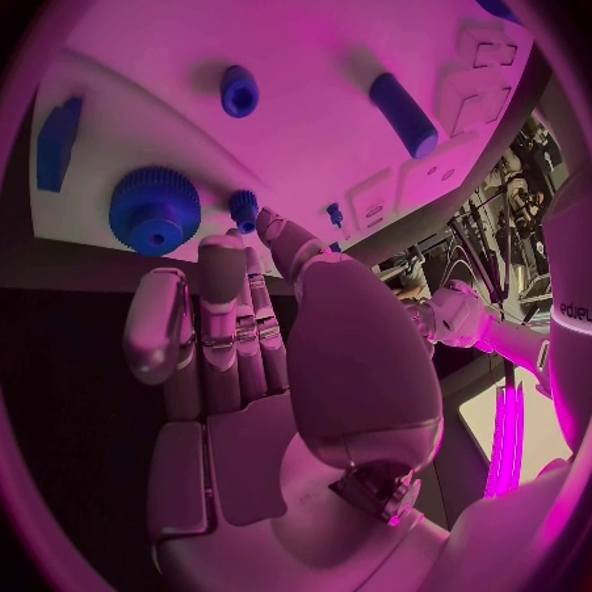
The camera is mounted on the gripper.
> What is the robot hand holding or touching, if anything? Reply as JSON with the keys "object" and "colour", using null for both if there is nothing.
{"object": "small gear", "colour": "blue"}
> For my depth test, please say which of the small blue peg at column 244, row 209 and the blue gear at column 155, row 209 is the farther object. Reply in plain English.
I think the small blue peg.
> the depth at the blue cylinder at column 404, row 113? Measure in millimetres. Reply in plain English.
The camera is 53mm from the blue cylinder at column 404, row 113.
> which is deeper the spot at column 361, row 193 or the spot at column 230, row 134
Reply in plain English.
The more distant is the spot at column 361, row 193.
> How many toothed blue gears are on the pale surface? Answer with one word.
Two
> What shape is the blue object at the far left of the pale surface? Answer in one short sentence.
It is a rectangular block.
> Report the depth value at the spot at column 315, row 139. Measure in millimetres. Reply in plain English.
96mm.
